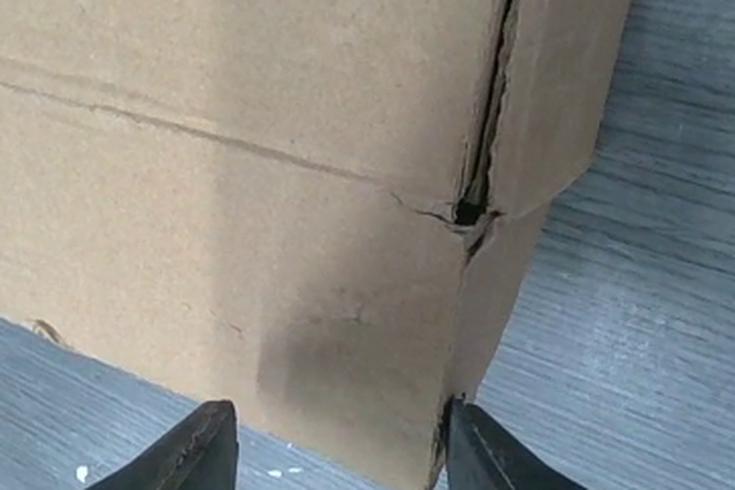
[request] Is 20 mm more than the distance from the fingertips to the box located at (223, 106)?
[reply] nope
